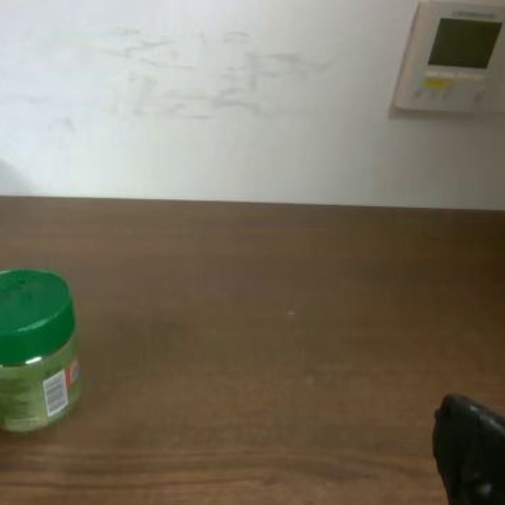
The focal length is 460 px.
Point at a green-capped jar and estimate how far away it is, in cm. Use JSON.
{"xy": [16, 306], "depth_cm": 26.5}
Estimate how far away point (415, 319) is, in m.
0.429
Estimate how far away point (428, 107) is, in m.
0.612
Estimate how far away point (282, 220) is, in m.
0.607
